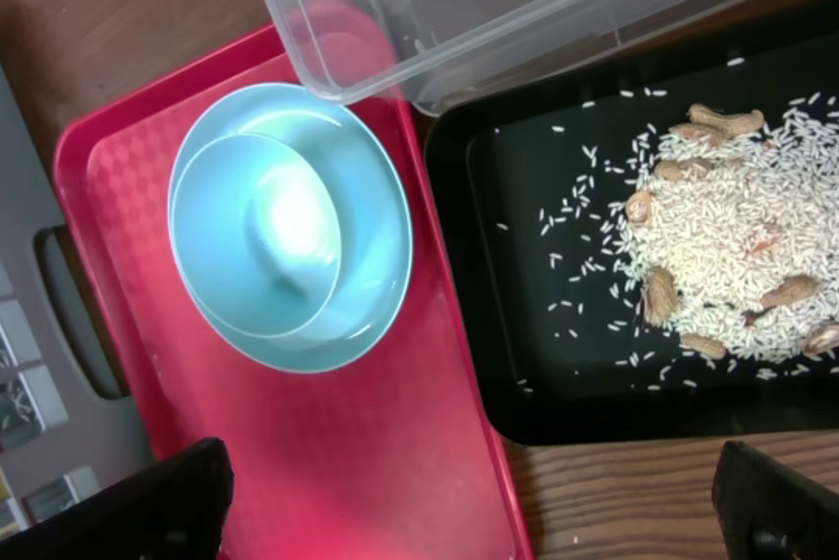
How far must the end effector travel sideways and vertically to aim directly at the light blue bowl at (x=275, y=111)? Answer in centimeters. Round it. Reply in plain English.
Answer: Shift it 12 cm to the left and 4 cm up.
Sideways distance, fingertips to the red tray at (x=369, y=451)? Answer in centimeters. Round it. Reply in plain English.
Answer: 8 cm to the left.
how far do the fingers have to go forward to get to the red tray
Answer in centimeters. Round it. Reply in plain English.
Answer: 20 cm more.
Is the light blue bowl at (x=275, y=111) still farther away than 13 cm along the line the tool tip is pointing?
Answer: Yes.
